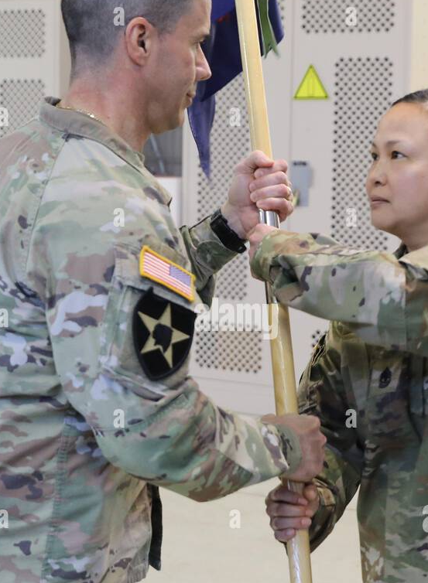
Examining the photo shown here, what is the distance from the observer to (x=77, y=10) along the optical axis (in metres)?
1.82

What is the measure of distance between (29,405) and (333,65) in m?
4.36

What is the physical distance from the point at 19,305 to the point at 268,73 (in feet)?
14.6

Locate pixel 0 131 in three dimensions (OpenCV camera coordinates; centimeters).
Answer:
(-118, -88, 675)

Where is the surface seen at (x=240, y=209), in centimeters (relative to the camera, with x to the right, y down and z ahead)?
(5, -15, 219)

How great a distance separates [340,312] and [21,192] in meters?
0.47

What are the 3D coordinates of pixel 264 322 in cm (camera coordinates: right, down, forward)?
(26, 16, 622)

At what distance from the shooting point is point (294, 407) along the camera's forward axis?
1.98 m

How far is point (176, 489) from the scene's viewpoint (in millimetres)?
1656

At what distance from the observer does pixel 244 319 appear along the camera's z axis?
6.17 metres

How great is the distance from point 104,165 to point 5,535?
0.54m

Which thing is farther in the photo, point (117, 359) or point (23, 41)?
point (23, 41)

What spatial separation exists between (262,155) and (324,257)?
433mm

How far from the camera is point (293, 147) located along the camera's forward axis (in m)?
5.93

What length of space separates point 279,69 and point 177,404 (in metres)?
4.51

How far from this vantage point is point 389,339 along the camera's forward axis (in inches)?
65.3

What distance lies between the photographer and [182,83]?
1835 mm

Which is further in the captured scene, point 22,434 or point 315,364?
point 315,364

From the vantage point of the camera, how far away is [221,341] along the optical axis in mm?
6191

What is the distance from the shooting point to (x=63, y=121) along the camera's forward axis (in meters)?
1.75

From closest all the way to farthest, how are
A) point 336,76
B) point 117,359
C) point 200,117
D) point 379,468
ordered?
point 117,359
point 379,468
point 200,117
point 336,76

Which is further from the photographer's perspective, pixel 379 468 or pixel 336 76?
pixel 336 76

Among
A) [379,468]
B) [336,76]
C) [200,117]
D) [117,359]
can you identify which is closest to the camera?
[117,359]
